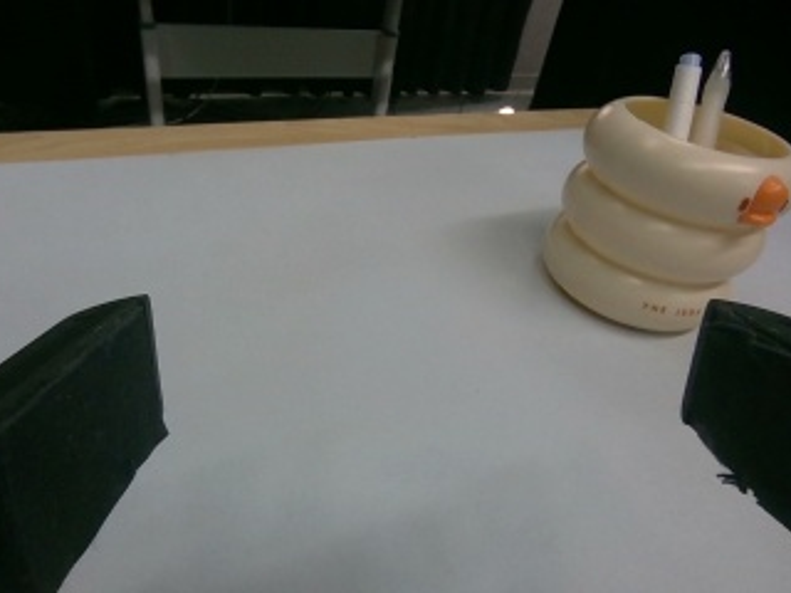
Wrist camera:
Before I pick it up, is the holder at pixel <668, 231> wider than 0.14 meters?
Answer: Nope
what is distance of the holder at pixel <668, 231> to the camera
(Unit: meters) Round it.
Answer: Approx. 0.25 meters
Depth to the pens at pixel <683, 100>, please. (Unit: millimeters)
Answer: Approx. 283 millimeters
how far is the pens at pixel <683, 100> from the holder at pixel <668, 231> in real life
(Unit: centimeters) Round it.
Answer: Approx. 8 centimeters
